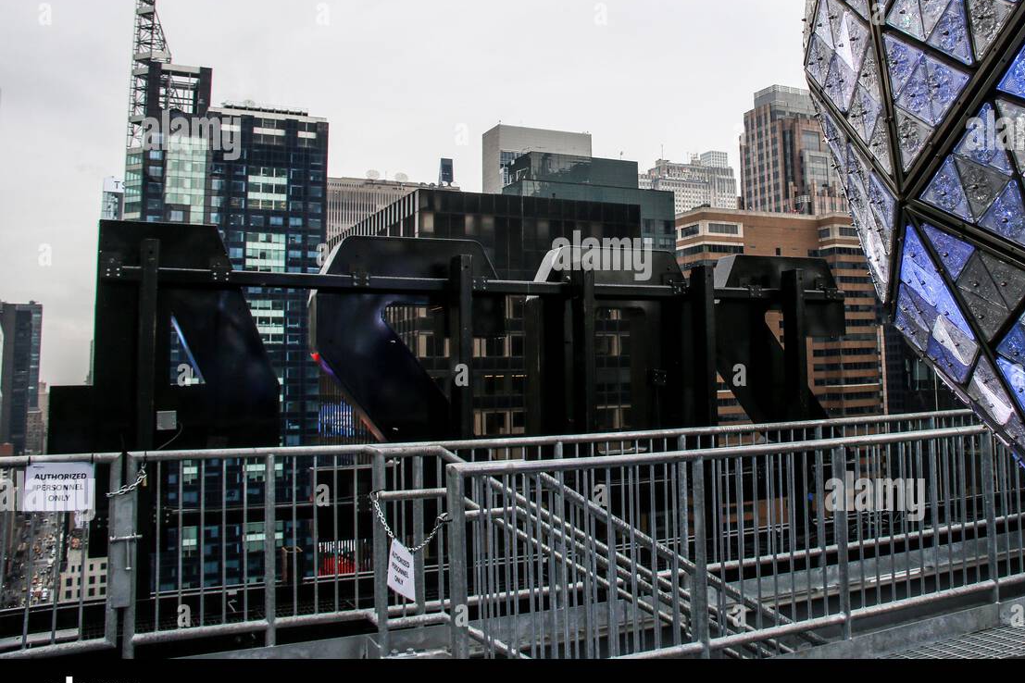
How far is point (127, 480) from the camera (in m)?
4.98
